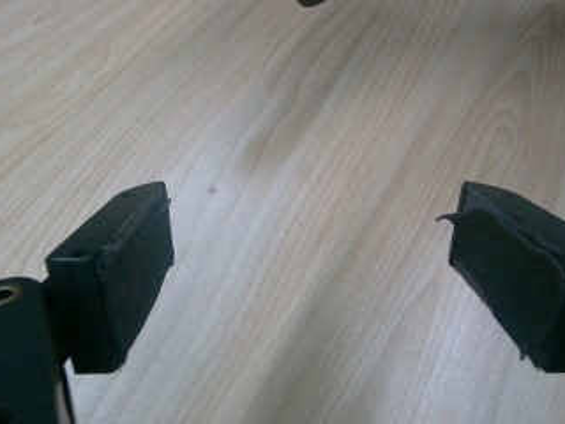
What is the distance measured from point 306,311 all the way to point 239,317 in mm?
29

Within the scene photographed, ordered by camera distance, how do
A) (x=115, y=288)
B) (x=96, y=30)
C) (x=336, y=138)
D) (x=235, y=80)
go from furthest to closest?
(x=96, y=30) > (x=235, y=80) > (x=336, y=138) > (x=115, y=288)

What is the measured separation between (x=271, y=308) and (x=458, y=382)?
8.0 centimetres

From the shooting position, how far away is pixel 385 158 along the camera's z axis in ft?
0.663

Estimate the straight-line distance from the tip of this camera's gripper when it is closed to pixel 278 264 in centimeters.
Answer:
6.4

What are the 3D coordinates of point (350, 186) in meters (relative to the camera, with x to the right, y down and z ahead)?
(0.034, -0.013, 0.194)

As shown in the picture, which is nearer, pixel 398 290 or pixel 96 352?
pixel 96 352

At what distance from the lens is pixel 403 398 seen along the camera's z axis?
14.7cm

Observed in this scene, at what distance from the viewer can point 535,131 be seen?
21.1cm

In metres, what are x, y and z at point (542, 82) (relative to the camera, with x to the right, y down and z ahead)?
(0.158, -0.079, 0.230)

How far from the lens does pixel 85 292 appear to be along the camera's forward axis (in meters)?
0.069

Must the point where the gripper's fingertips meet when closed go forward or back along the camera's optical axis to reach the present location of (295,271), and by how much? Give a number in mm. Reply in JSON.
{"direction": "forward", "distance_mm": 59}

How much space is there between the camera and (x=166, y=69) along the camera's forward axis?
0.773ft

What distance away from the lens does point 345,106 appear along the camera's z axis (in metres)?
0.220

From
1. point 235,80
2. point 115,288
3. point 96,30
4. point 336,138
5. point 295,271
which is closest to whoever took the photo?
point 115,288

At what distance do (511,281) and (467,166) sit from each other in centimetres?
13.1

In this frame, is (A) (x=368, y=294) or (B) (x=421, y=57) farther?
(B) (x=421, y=57)

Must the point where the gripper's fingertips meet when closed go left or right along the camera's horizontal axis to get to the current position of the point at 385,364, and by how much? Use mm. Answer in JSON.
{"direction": "right", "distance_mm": 31}

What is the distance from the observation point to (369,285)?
0.555 feet

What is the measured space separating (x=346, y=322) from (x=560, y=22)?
0.259 m

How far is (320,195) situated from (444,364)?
9.2 cm

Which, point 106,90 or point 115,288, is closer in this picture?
point 115,288

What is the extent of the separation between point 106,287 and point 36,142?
180 millimetres

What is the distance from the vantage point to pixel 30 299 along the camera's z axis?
6.4cm

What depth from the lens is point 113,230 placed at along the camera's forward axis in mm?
77

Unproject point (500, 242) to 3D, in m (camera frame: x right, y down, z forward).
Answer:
(0.050, 0.007, 0.087)

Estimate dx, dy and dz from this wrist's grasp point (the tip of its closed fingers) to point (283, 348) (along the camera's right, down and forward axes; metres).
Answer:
(-0.010, 0.048, 0.043)
